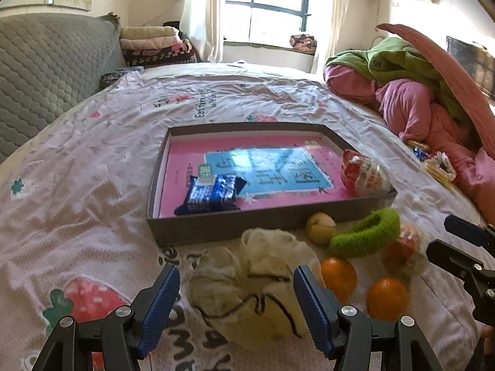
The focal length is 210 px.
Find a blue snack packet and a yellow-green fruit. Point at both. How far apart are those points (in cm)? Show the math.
Blue snack packet: at (212, 190), depth: about 21.4 cm
Yellow-green fruit: at (321, 226), depth: about 19.2 cm
Difference across the image: about 11.1 cm
Depth difference = 21.4 - 19.2 = 2.2 cm
Total distance = sqrt(difference across the image^2 + depth difference^2) = sqrt(11.1^2 + 2.2^2) = 11.3 cm
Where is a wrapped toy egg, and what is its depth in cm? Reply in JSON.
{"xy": [362, 177], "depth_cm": 22.8}
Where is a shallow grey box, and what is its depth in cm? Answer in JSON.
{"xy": [269, 214], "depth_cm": 19.8}
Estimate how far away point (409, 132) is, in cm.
48.6
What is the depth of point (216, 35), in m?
1.830
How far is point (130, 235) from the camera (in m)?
0.203
